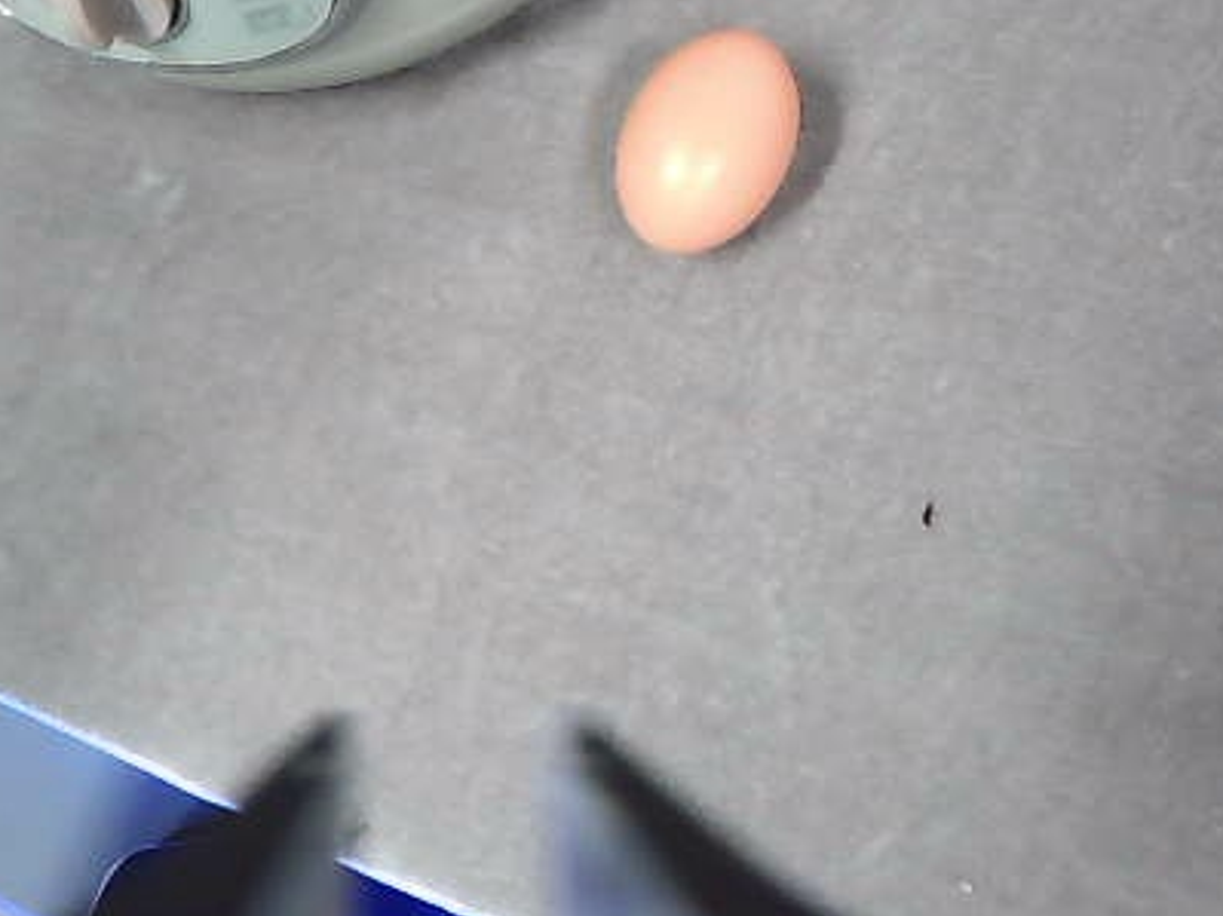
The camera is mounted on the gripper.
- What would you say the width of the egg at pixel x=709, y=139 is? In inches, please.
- Something like 1.7 in.
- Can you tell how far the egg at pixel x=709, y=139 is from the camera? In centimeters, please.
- It's roughly 34.0 cm from the lens.
